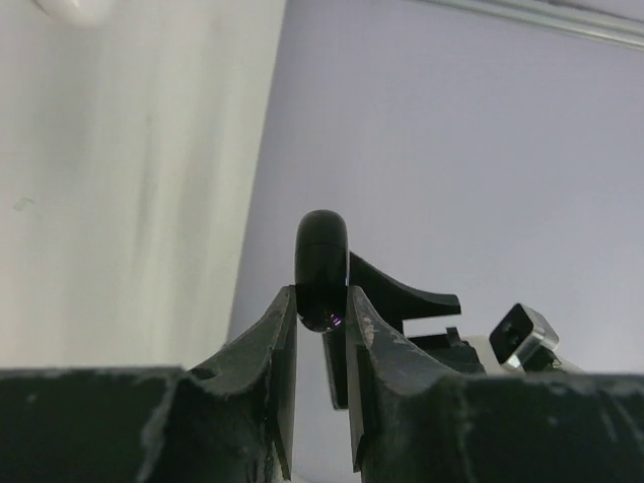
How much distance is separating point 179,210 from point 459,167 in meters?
0.526

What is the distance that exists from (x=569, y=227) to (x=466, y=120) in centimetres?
28.2

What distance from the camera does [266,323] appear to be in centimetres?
10.5

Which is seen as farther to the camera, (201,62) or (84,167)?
(201,62)

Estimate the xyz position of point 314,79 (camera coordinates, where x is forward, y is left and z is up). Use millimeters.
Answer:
(712, 13, 292)

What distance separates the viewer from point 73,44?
7.96 inches

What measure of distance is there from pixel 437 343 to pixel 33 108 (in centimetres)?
29.8

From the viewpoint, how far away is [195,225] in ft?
1.474

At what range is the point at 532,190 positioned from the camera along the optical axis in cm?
72.2

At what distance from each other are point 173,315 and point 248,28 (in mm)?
354

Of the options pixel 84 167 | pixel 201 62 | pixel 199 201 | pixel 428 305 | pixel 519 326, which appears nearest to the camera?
pixel 84 167

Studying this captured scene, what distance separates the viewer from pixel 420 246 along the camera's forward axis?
75.1 centimetres

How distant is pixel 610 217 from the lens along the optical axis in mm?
722

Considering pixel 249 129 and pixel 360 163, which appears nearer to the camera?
pixel 249 129

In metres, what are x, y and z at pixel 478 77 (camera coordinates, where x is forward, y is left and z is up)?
(0.697, -0.279, 0.293)

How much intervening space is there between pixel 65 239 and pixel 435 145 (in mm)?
631

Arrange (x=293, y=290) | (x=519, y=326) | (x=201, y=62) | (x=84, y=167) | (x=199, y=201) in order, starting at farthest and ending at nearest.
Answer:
(x=199, y=201) > (x=201, y=62) > (x=519, y=326) > (x=84, y=167) > (x=293, y=290)

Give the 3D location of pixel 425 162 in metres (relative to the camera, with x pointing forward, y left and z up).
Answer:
(0.726, -0.191, 0.145)

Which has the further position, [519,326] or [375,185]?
[375,185]

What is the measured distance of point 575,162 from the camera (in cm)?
71.1

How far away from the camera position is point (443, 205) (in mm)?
736

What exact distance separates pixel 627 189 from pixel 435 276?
383mm

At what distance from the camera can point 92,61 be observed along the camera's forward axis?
21.9 cm
